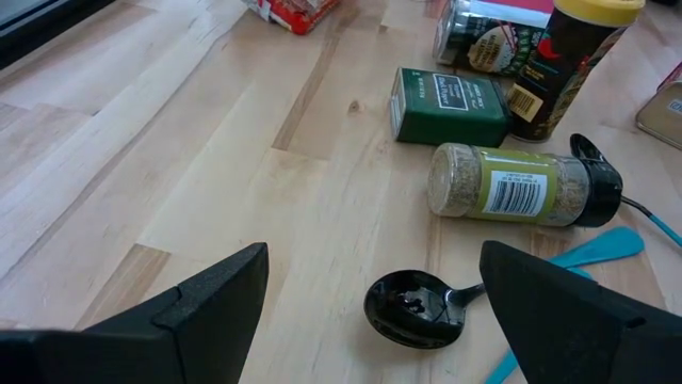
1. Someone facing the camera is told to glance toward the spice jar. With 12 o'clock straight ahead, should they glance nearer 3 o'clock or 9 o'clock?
9 o'clock
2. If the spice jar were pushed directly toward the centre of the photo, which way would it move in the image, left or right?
left
